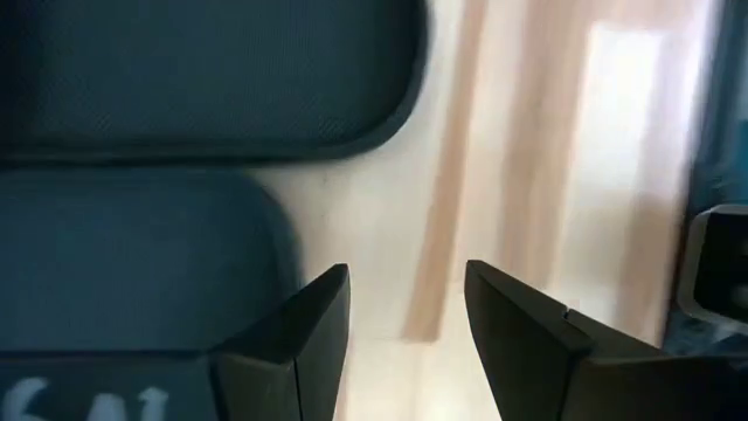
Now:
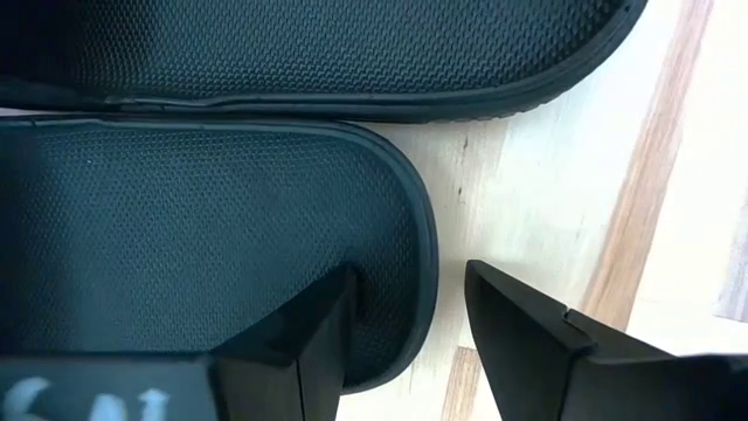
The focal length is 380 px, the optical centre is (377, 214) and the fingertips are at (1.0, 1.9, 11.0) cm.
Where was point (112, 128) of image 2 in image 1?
[16, 176]
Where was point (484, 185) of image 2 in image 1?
[342, 209]
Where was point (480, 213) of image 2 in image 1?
[341, 229]
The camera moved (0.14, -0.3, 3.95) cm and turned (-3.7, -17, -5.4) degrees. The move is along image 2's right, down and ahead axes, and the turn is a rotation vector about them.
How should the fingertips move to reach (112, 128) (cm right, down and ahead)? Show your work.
Match in image 1: (16, 176)
Lens distortion: small
Corrected for the turn = (16, 176) rotated by (3.7, 17, 5.4) degrees = (190, 137)
Shift in x = 190 - 112 = 78 px
Pixels from centre = 190 - 377 = -187 px
Depth = (focal length × move right - pixels from centre × move ahead) / shift = (380 × 0.14 - (-187) × 3.95) / 78 = (53.2 - (-738.65)) / 78 = 791.85 / 78 = 10.2 cm
Right of the camera = (x - centre x) × depth / focal length = (112 - 377) × 10.2 / 380 = -7.1 cm
Down from the camera = (y - centre y) × depth / focal length = (128 - 214) × 10.2 / 380 = -2.3 cm
Offset = (right, down, depth) - fingertips = (-7.1, -2.3, 10.2) - (1.0, 1.9, 11.0) = (-8.1, -4.2, -0.8) cm
If I closed now, would that point be between the fingertips? no
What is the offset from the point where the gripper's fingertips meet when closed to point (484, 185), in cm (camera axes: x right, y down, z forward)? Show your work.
Match in image 1: (342, 209)
Lens distortion: small
Corrected for the turn = (342, 209) rotated by (3.7, 17, 5.4) degrees = (458, 186)
Shift in x = 458 - 484 = -26 px
Pixels from centre = 458 - 377 = 81 px
Depth = (focal length × move right - pixels from centre × move ahead) / shift = (380 × 0.14 - 81 × 3.95) / (-26) = (53.2 - 319.95) / (-26) = -266.75 / (-26) = 10.3 cm
Right of the camera = (x - centre x) × depth / focal length = (484 - 377) × 10.3 / 380 = 2.9 cm
Down from the camera = (y - centre y) × depth / focal length = (185 - 214) × 10.3 / 380 = -0.8 cm
Offset = (right, down, depth) - fingertips = (2.9, -0.8, 10.3) - (1.0, 1.9, 11.0) = (1.9, -2.7, -0.7) cm
If I closed now, would that point be between the fingertips? no
